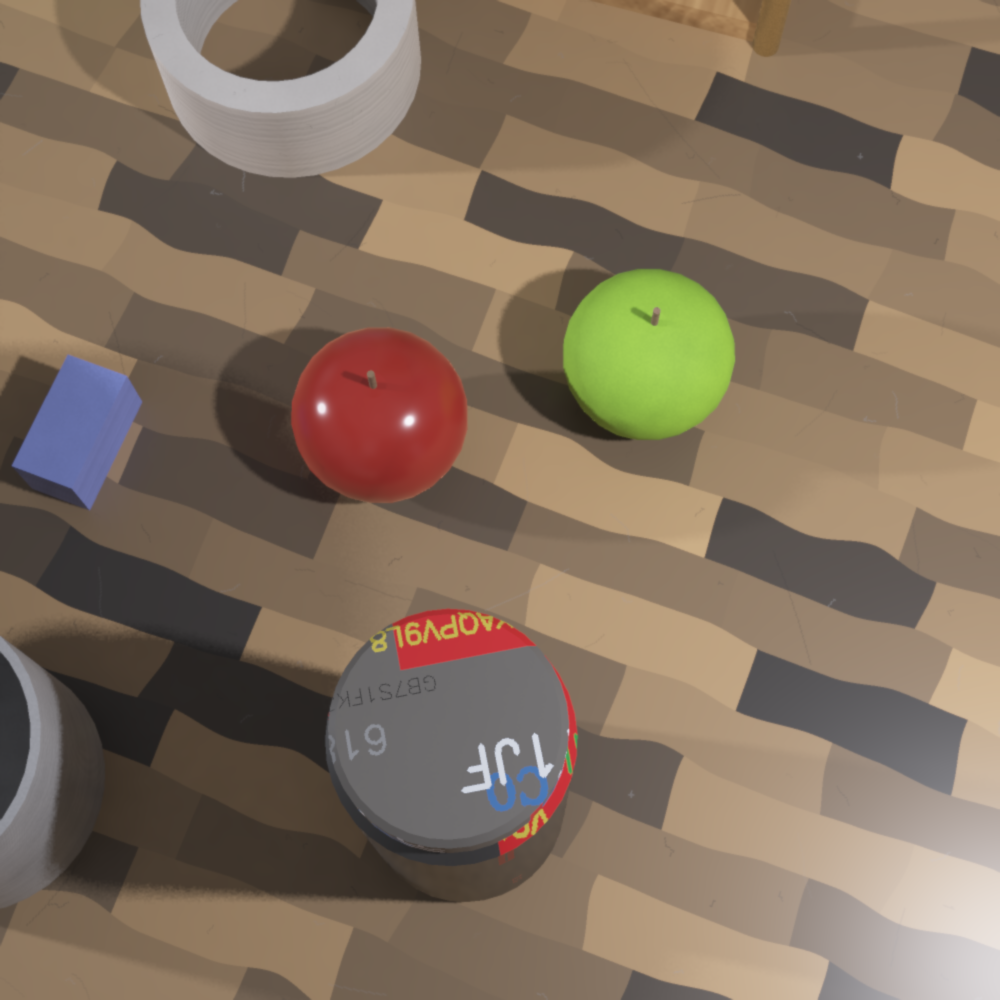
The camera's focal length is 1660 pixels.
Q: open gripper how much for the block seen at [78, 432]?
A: roughly 31 mm
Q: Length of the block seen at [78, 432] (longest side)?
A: roughly 50 mm
